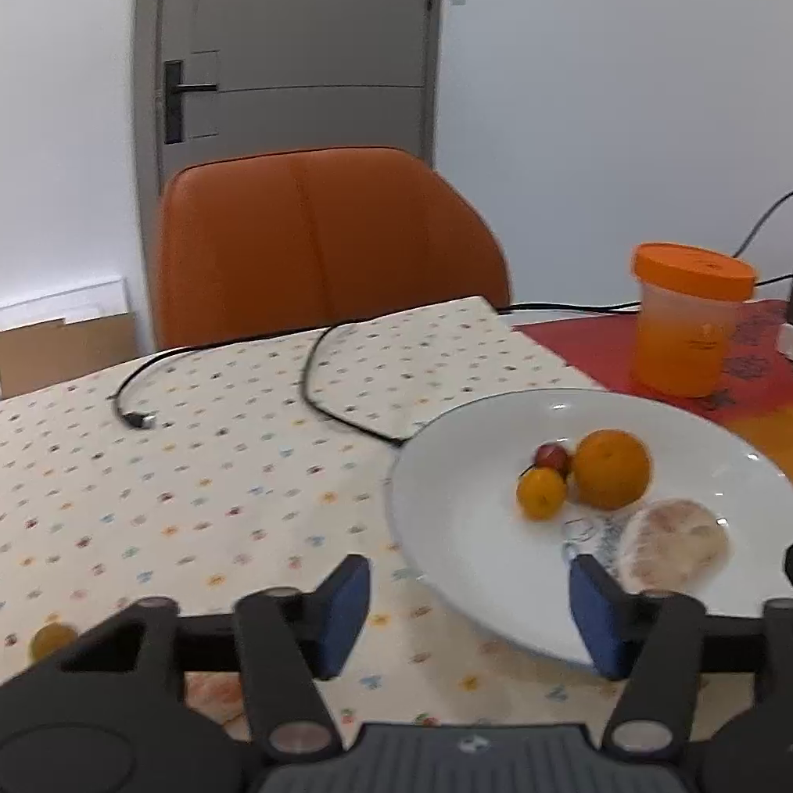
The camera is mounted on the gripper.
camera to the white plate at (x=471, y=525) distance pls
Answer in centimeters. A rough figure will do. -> 28 cm
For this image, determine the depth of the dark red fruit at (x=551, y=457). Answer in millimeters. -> 307 mm
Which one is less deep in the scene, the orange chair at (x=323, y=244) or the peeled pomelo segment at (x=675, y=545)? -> the peeled pomelo segment
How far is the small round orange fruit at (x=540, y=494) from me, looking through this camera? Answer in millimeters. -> 286 mm
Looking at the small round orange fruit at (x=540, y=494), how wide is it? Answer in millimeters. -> 26 mm
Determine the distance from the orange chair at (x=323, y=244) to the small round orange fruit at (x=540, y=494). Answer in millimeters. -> 504 mm
